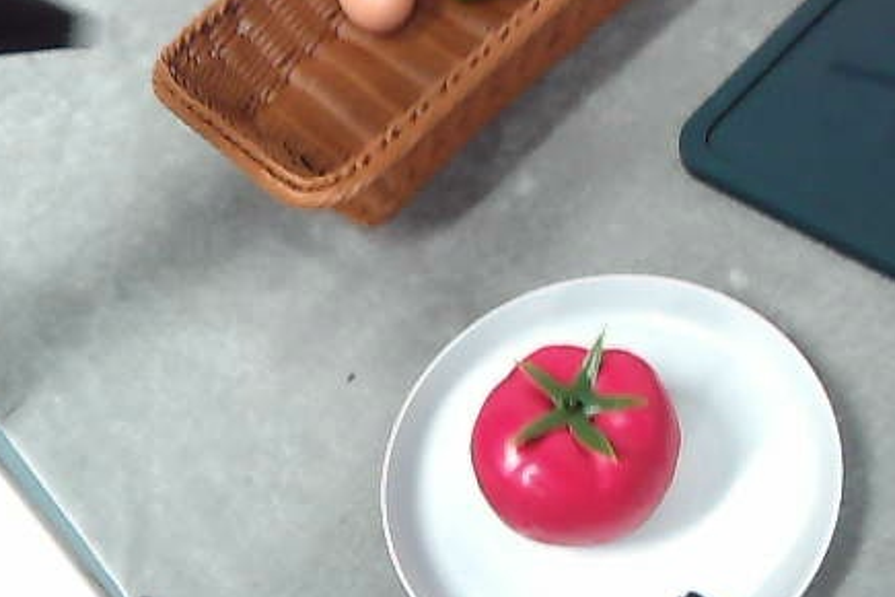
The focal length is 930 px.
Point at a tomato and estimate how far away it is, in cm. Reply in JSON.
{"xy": [577, 435], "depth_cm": 34.4}
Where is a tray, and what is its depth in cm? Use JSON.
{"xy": [340, 116], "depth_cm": 54.8}
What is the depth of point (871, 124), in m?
0.426
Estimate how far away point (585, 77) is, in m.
0.504
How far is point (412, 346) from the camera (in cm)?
46.1
